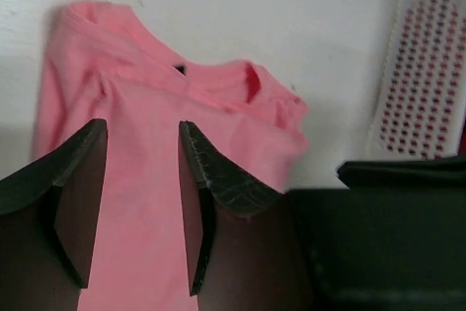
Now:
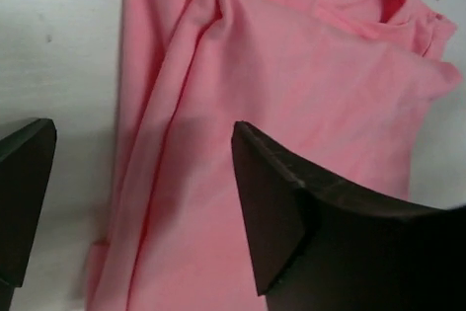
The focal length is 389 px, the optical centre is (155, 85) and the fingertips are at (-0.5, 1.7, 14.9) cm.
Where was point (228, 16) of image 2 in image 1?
[109, 95]
